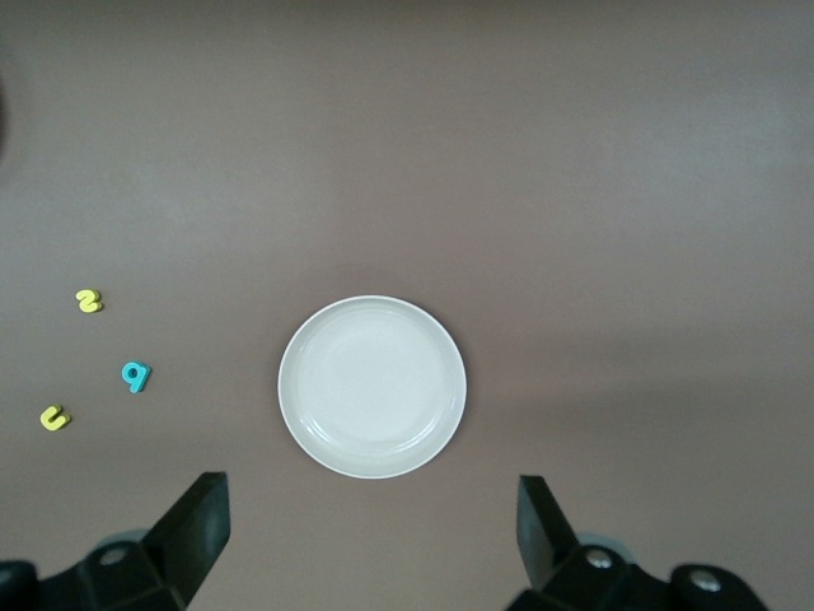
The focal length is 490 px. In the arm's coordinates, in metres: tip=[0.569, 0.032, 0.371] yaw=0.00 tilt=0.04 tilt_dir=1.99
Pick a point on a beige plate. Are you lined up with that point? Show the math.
Beige plate: at (373, 388)
Where the gripper would land: (402, 334)
Gap right in the picture ≈ -0.033 m
Gap up in the picture ≈ -0.059 m
Picture right, in the arm's axes = (cos(yaw), sin(yaw)) = (cos(0.00), sin(0.00)) = (1.000, 0.000)
Picture up, in the arm's axes = (-sin(yaw), cos(yaw)) = (0.000, 1.000)
Move = gap right * picture right + gap up * picture up = -0.033 * (1.000, 0.000) + (-0.059) * (0.000, 1.000) = (-0.033, -0.059) m
Goal = tip + move = (0.569, 0.032) + (-0.033, -0.059) = (0.536, -0.027) m
Distance to move = sqrt((-0.033)^2 + (-0.059)^2) = 0.068 m
Lined up (within 0.02 m)? 0.068 >= 0.02, so no
